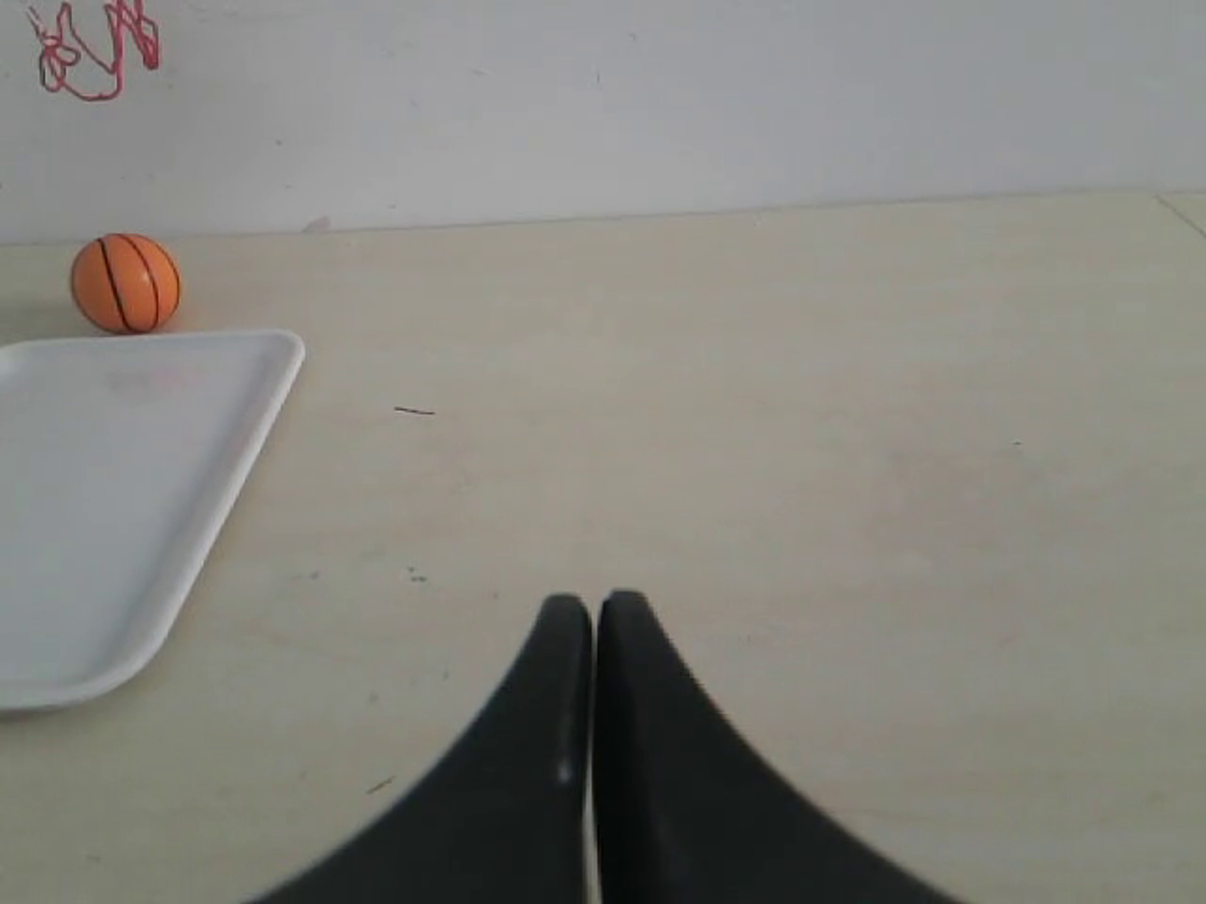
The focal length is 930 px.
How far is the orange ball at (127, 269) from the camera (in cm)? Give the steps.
Actual size ≈ 5.8 cm
Endpoints: (127, 234), (127, 332)
Apparent size = 332 - 234 = 98 px
Depth = focal length · actual size / apparent size = 930 · 5.8 / 98 = 55.0 cm
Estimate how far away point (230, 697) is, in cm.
34.2
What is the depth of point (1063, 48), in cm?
60.8
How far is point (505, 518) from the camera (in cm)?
41.5
